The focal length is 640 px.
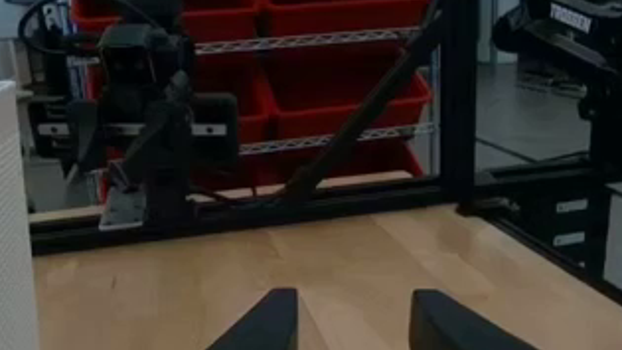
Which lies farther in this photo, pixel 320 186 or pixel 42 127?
pixel 320 186

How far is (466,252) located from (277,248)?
20.0 centimetres

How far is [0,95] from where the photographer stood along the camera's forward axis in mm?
336

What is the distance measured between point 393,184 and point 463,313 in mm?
751

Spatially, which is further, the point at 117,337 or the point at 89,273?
the point at 89,273

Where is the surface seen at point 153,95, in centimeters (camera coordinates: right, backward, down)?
(-13.6, -55.2, -6.7)

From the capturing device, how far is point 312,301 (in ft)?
1.850

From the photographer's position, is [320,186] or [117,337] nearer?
[117,337]

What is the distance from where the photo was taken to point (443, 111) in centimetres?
79.7

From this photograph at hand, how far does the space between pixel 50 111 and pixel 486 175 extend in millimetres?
552

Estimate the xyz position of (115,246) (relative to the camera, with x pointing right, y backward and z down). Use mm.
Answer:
(-225, -729, 82)

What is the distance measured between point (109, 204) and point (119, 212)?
0.038 m

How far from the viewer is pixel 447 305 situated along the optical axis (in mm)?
97

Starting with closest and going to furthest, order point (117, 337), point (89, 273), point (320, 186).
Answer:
point (117, 337)
point (89, 273)
point (320, 186)

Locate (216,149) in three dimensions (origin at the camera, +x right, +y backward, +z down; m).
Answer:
(-0.086, -0.580, -0.023)

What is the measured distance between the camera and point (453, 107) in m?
0.796

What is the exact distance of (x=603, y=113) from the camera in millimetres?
852

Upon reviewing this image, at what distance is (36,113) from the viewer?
0.567 metres

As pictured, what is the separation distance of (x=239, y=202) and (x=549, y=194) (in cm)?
40.9

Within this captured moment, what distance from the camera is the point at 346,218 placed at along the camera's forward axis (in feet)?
2.562

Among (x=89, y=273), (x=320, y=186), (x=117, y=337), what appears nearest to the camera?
(x=117, y=337)

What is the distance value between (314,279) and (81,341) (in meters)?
0.216

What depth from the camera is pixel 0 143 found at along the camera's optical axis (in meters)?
0.335
